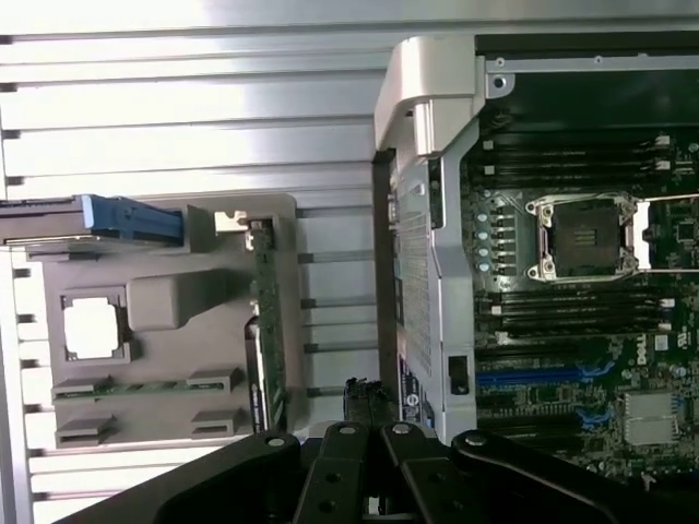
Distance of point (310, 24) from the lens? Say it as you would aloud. three hundred seventy millimetres
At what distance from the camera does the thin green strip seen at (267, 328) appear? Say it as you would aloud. three hundred nine millimetres
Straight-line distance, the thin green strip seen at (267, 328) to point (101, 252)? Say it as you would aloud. one hundred sixty millimetres
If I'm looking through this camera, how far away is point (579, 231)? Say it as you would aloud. three hundred sixty-four millimetres
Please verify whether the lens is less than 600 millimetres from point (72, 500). yes
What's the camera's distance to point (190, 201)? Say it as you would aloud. three hundred seventy millimetres
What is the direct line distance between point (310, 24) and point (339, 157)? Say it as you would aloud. one hundred eighteen millimetres
